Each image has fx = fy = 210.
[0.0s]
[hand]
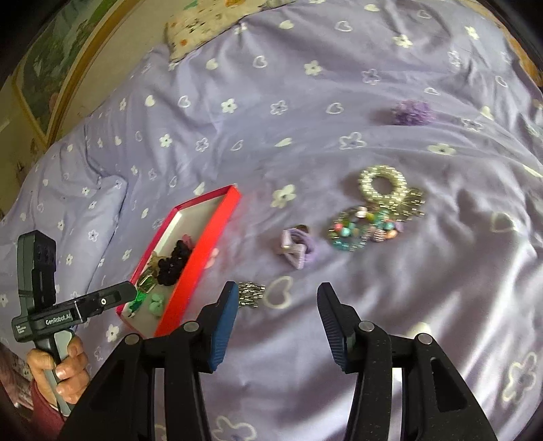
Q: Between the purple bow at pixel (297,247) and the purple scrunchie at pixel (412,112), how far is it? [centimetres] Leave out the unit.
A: 29.1
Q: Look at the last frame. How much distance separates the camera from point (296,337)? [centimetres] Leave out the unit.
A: 15.4
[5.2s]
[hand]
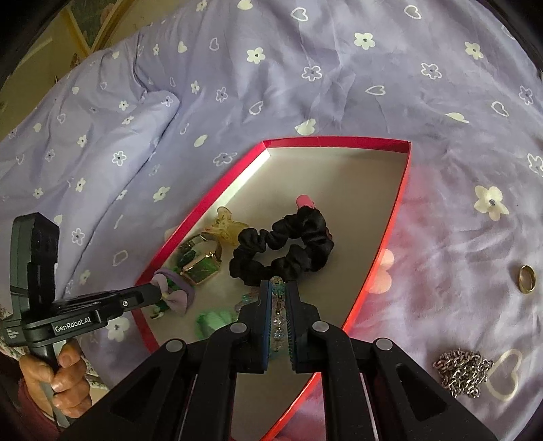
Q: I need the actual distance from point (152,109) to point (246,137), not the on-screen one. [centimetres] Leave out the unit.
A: 42.0
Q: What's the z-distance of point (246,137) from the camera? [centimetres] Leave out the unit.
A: 34.7
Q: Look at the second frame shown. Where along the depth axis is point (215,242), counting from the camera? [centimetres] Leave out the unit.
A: 21.3
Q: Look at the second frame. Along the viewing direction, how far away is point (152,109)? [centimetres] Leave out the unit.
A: 48.6
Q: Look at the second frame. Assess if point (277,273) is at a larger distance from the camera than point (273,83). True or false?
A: false
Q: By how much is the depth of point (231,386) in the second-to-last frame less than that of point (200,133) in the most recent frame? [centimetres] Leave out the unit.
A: 29.3
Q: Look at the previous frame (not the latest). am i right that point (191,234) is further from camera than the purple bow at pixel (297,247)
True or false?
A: true
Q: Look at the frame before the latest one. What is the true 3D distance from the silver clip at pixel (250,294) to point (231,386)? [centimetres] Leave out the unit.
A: 10.1
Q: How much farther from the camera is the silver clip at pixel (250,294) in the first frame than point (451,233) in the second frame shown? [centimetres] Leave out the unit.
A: 9.5
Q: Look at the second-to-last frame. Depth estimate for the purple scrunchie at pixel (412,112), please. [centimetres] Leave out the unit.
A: 24.3
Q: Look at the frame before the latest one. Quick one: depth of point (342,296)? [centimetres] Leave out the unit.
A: 16.7
